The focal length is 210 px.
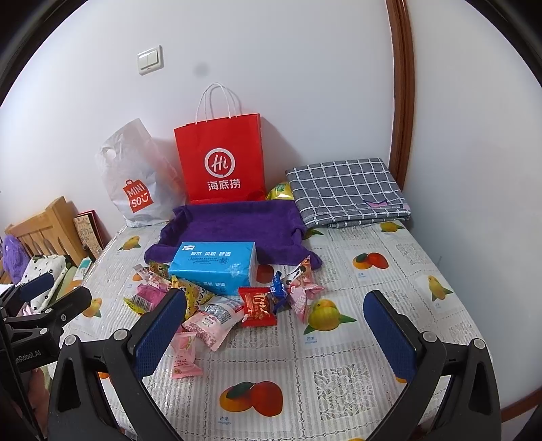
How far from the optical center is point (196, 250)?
377 mm

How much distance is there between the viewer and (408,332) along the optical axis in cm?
6.5

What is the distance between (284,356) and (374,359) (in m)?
0.13

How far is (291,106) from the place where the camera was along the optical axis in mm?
543

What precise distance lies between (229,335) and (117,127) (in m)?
0.74

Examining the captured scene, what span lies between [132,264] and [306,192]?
503 millimetres

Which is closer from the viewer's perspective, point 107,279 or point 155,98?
point 107,279

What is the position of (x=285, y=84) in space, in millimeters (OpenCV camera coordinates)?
(29, -425, 501)

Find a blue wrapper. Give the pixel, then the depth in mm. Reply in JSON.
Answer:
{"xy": [277, 292], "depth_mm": 320}

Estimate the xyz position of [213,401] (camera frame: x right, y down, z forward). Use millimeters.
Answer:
(-82, 227, 199)

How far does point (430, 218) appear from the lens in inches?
20.86

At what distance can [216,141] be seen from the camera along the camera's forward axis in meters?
0.49

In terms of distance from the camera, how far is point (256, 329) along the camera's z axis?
30.0cm

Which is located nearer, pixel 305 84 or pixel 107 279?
pixel 107 279

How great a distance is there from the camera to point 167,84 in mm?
459

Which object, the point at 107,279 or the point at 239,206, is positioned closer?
the point at 107,279

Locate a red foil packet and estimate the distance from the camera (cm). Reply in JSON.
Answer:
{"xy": [256, 305], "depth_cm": 30.8}

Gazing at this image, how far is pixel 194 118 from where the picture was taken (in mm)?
537

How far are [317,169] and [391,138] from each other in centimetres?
30.8
